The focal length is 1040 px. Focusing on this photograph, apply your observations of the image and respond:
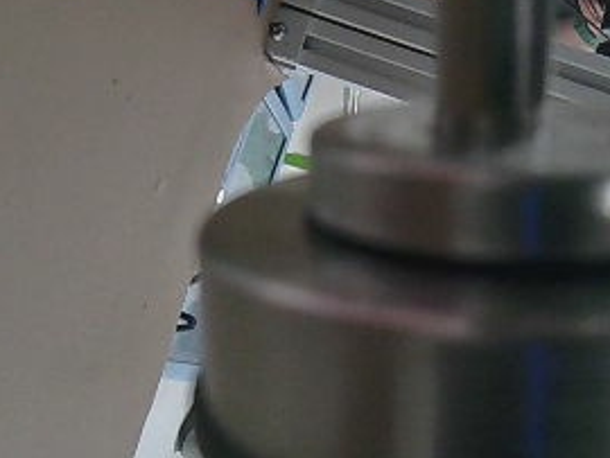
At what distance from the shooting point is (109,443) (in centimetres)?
61.3

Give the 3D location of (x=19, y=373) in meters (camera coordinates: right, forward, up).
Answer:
(-0.121, 0.449, -0.062)

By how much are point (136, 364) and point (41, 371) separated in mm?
143

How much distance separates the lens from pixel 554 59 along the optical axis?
59.6 centimetres

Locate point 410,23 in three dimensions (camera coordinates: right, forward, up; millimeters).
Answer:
(61, 610, 117)

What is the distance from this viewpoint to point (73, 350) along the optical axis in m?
0.50

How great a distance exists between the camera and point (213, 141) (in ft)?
2.01

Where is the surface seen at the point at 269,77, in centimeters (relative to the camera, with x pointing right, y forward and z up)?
(-2.1, 65.5, 9.2)

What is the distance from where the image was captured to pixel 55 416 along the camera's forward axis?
509mm

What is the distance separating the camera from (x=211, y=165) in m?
0.62

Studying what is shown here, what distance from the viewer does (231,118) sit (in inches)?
24.91

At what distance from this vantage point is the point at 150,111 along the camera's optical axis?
50.0cm

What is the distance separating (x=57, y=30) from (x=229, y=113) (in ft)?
0.80

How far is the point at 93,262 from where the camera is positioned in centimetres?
49.2
